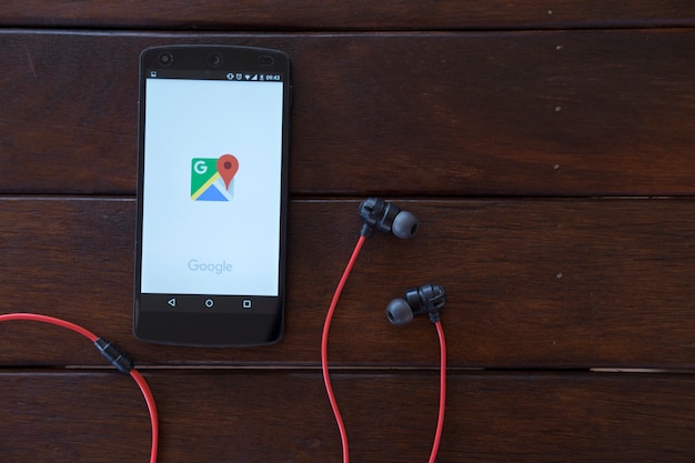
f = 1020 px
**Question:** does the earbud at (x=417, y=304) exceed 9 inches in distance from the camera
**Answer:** Yes

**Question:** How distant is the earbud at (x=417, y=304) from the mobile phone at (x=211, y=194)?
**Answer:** 4 inches

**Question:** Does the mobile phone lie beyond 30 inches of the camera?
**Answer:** No

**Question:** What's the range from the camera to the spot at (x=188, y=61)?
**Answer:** 19 inches

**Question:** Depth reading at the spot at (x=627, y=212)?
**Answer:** 19 inches

